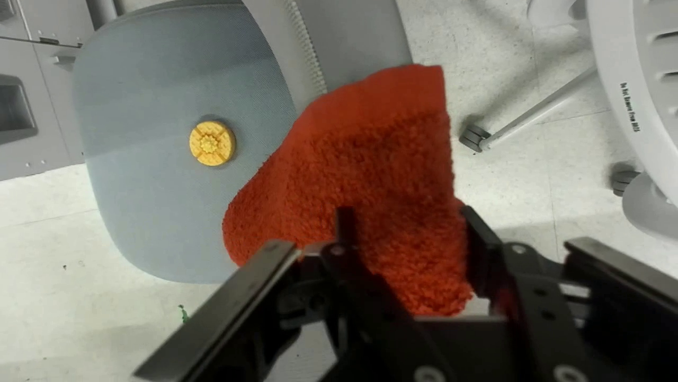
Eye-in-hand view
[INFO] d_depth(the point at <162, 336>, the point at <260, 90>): 71 centimetres
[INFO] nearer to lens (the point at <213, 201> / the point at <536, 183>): The point at <213, 201>
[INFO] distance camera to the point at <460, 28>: 93 centimetres
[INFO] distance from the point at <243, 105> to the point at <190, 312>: 91 centimetres
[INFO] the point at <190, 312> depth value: 127 centimetres
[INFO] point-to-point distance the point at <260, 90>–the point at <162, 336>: 107 centimetres
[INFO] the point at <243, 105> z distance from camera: 61 centimetres
